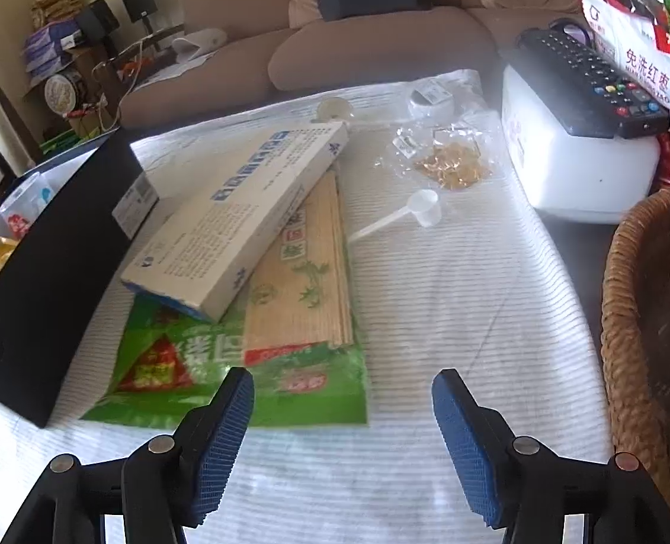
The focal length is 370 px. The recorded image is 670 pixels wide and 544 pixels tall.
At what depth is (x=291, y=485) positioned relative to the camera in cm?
18.6

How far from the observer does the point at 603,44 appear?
0.230 meters

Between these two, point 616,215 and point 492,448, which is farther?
point 616,215

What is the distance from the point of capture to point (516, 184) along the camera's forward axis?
1.013ft

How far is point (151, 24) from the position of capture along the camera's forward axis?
1346mm

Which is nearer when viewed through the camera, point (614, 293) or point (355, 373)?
point (614, 293)

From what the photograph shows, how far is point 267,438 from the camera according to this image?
0.208 m

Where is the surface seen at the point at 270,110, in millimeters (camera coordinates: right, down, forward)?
(-96, -239, 497)

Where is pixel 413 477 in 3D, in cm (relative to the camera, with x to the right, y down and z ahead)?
(4.3, 11.3, 17.4)

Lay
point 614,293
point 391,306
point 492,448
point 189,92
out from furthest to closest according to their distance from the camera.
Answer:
point 189,92 > point 391,306 > point 614,293 > point 492,448

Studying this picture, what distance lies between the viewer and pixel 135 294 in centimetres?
31.9

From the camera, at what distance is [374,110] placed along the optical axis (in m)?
0.457

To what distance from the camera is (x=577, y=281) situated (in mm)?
228

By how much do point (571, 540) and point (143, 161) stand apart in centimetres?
68.9

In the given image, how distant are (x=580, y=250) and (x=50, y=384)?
1.554ft

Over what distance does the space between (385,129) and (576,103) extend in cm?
25.8

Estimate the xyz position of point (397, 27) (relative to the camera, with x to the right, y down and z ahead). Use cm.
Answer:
(17.3, -69.0, 85.0)

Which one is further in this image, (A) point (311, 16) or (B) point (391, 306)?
(A) point (311, 16)

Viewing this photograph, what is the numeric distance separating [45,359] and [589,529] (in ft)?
1.230

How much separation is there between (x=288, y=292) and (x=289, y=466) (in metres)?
0.129

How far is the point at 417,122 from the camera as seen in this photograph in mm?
422

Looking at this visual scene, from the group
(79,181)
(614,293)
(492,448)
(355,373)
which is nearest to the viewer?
(492,448)

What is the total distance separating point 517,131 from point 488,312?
18.7 cm
